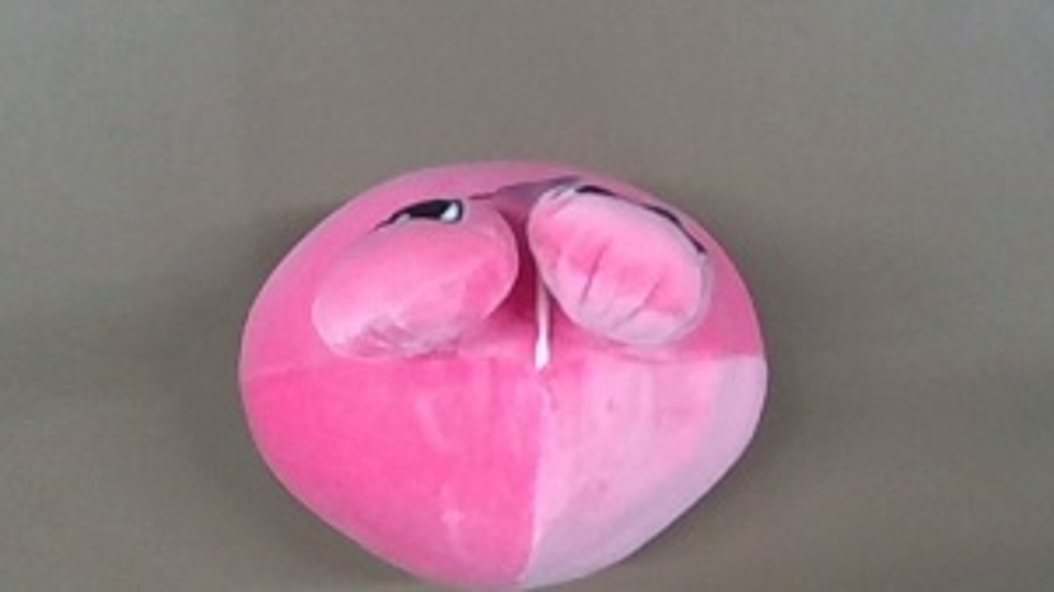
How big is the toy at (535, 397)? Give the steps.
Physical size ≈ 15.2 cm
Endpoints: (345, 207), (664, 526)
Size in pixels = sqrt((664 - 345)^2 + (526 - 207)^2) = 451 px
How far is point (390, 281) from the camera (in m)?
0.356
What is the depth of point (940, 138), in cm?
53.7
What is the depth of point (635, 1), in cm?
52.2
